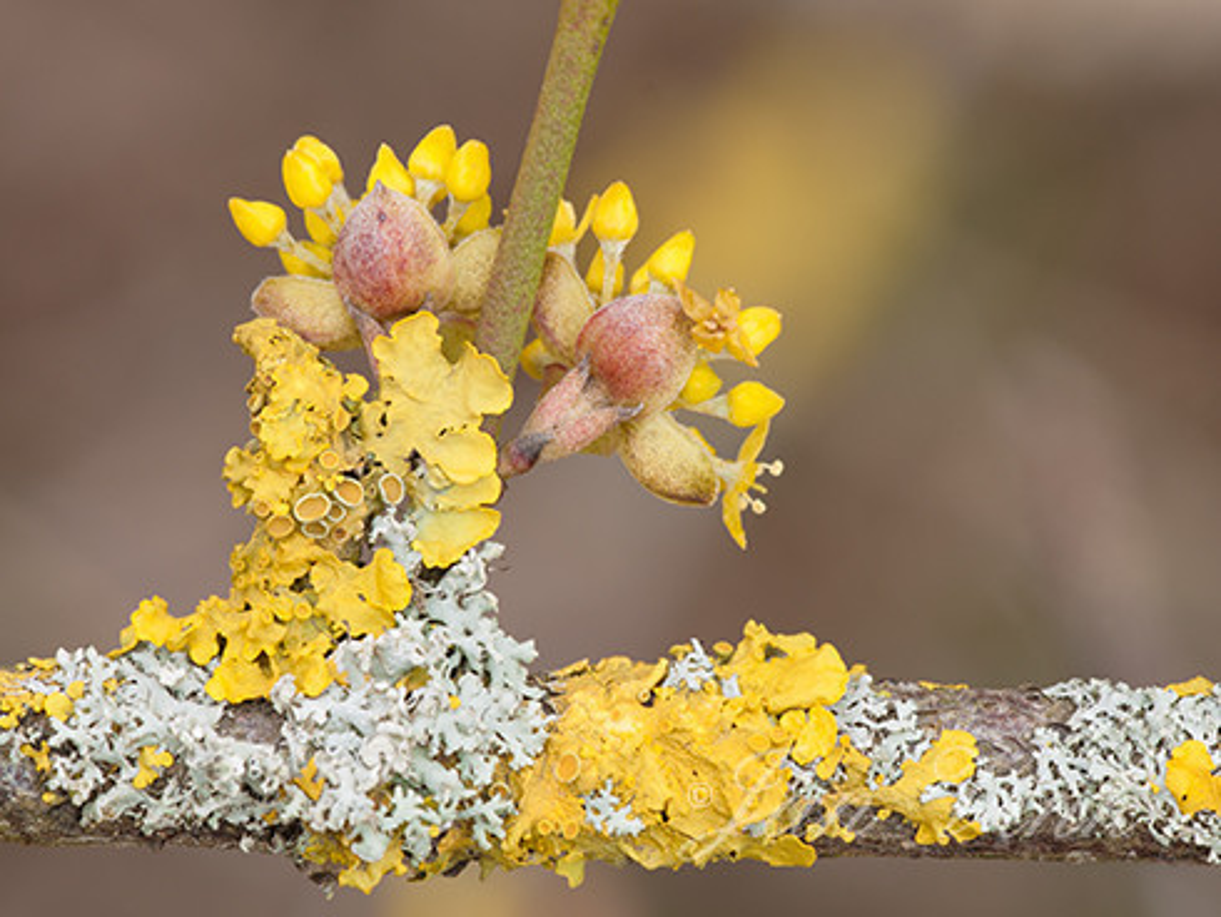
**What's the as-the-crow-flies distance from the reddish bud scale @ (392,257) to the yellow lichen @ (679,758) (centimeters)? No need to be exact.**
3 centimeters

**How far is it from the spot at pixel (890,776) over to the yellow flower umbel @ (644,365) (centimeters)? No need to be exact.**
2 centimeters

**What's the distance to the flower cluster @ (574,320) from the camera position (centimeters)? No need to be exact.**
11 centimeters

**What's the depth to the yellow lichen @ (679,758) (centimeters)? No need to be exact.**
11 centimeters

